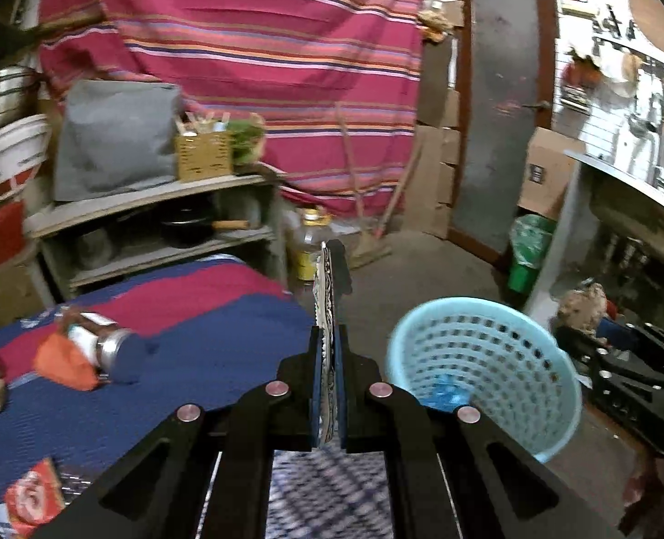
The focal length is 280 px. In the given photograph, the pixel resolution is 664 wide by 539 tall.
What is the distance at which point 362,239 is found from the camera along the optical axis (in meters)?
1.460

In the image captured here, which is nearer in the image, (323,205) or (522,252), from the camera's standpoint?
(522,252)

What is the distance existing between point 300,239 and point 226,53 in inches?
32.83

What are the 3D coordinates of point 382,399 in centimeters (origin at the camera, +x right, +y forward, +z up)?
(1.4, 7.0, -3.5)

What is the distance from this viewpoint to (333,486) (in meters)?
0.168

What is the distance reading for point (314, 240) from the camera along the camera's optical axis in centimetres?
117.3

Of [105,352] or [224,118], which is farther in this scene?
[224,118]

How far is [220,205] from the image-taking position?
87.2cm

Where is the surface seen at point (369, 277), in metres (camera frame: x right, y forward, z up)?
(0.177, 1.341, -0.038)

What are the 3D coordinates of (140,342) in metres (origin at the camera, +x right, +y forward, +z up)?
(-0.205, 0.246, -0.079)

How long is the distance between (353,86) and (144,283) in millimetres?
1314

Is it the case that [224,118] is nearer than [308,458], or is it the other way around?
[308,458]

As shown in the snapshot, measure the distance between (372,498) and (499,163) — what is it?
159.9 cm

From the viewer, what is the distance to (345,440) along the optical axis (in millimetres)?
62

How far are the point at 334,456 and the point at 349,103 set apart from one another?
1.428 meters

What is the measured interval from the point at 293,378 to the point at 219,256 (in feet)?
1.376

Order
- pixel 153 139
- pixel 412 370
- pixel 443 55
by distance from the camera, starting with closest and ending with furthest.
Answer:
pixel 412 370, pixel 153 139, pixel 443 55

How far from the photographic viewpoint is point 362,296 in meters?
1.211

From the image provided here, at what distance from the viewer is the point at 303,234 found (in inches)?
45.64

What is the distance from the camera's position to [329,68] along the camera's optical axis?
104.9 centimetres

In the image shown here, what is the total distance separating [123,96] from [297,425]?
2.862 ft

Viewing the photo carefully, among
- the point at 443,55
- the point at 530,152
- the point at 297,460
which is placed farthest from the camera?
the point at 443,55

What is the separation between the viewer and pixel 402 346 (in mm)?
287
